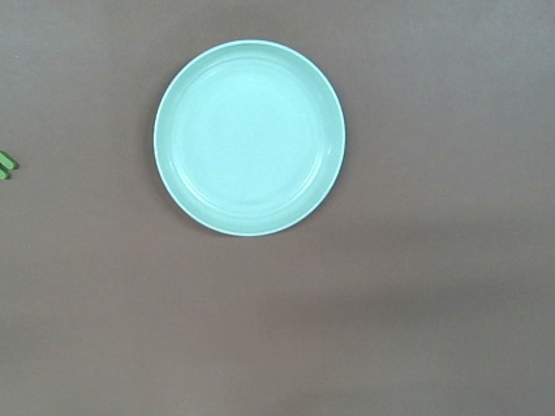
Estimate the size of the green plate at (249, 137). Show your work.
True span: about 19.9 cm
Opposite edges: (249, 41), (249, 236)
Span in pixels = 236 - 41 = 195 px
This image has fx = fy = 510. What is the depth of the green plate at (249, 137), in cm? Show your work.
Depth = focal length * true span / span in pixels = 510 * 19.9 / 195 = 52.0 cm
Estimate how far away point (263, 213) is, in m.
0.56
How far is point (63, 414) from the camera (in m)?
0.63
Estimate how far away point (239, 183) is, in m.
0.55
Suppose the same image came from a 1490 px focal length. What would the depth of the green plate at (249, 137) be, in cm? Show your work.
Depth = focal length * true span / span in pixels = 1490 * 19.9 / 195 = 152.1 cm
